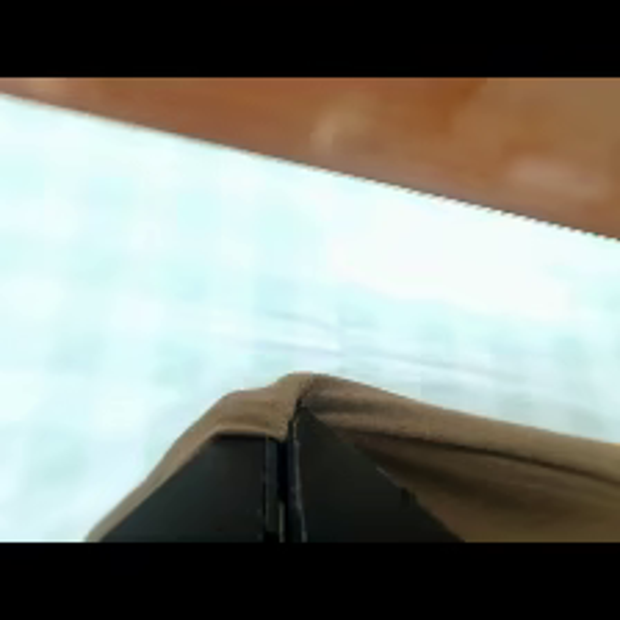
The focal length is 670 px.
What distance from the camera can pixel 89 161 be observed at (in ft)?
1.90

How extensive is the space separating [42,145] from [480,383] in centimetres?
43.9

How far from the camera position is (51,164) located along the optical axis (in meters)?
0.56

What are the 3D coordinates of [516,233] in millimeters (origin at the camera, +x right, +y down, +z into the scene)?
(240, -92, 702)

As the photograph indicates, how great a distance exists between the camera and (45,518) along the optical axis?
436 millimetres

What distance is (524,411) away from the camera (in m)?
0.60

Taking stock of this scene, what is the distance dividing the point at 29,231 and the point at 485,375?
1.359 feet

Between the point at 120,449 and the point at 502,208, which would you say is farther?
the point at 502,208

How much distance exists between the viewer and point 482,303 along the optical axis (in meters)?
0.65

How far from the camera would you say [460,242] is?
2.214ft

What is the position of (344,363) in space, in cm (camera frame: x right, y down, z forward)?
(4.8, 3.7, 57.0)

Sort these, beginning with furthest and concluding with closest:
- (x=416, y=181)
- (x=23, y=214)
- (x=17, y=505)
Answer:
(x=416, y=181) > (x=23, y=214) > (x=17, y=505)

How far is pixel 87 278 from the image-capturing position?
529 millimetres

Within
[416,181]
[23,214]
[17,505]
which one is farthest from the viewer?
[416,181]

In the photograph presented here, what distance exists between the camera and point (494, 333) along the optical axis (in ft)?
2.08

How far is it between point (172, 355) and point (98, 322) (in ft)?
0.21

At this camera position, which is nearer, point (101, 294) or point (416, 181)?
point (101, 294)

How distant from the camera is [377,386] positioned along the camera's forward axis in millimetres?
567

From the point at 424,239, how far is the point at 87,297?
1.089 ft

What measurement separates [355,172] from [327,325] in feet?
0.56

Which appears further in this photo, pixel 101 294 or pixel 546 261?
pixel 546 261

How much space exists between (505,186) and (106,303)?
0.41 metres

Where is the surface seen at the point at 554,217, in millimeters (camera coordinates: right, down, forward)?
(285, -111, 711)
